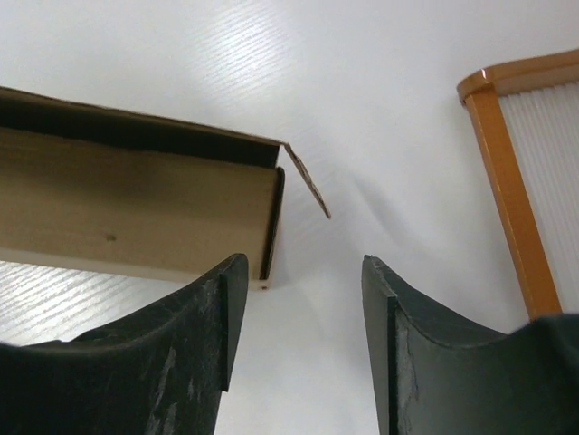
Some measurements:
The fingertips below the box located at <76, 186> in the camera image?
yes
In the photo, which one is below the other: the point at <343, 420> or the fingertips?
the point at <343, 420>
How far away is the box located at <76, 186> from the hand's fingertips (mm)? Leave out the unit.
102
